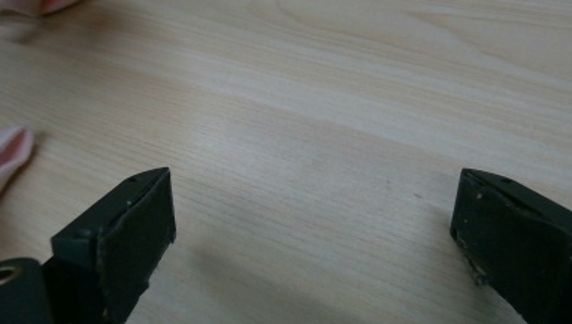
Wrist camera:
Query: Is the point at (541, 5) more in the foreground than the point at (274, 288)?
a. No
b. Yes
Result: a. No
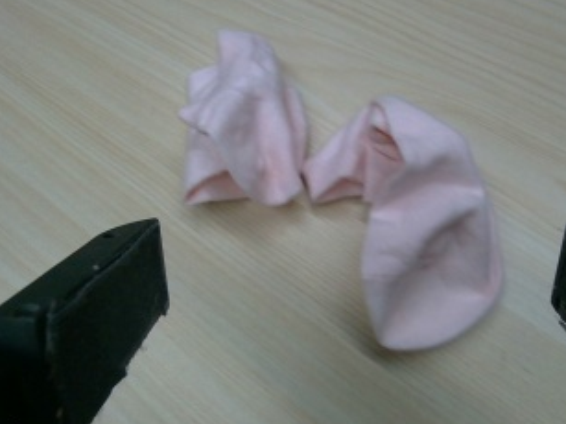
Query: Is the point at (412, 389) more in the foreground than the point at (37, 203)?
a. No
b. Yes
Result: b. Yes
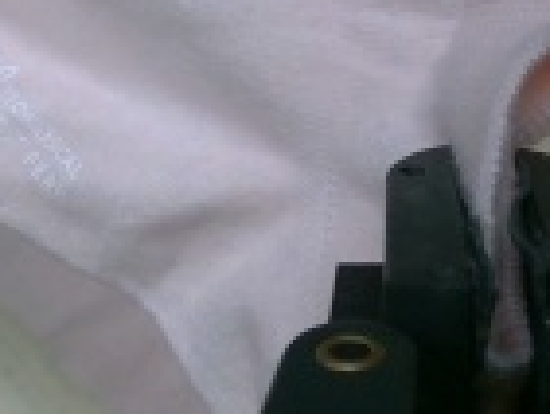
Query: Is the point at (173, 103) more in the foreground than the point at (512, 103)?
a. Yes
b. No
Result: b. No
